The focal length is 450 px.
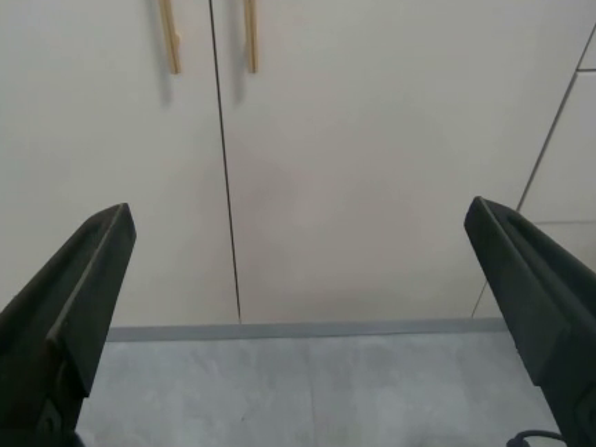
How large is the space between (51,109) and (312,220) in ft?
1.139

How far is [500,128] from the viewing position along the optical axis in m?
0.555

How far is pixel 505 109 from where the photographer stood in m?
0.539

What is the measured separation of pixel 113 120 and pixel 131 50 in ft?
0.284

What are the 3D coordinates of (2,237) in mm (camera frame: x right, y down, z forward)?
(-416, 20, 596)

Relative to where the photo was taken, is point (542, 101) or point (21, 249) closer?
point (542, 101)

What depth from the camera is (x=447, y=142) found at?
56.0 centimetres

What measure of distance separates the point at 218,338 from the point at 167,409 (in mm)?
164

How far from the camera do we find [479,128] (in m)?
0.552

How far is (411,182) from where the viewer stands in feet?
1.945

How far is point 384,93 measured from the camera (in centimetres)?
51.1

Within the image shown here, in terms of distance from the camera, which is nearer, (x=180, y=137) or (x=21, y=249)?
(x=180, y=137)

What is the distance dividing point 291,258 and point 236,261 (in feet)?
0.268

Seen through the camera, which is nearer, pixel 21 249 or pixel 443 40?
pixel 443 40

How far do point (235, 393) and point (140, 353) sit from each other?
0.204 meters

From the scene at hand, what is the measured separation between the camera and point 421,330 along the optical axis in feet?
2.899

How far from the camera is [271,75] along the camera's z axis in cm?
48.6

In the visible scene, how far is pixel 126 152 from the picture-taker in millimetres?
530

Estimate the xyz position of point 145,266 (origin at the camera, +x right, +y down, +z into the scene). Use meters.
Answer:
(-0.229, 0.065, 0.651)

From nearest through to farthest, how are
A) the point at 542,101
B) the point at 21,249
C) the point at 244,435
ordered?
the point at 542,101 < the point at 21,249 < the point at 244,435

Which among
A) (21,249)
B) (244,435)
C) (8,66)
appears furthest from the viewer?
(244,435)

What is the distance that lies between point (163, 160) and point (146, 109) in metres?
0.068

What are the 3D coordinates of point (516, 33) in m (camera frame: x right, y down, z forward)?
(0.226, -0.197, 0.484)
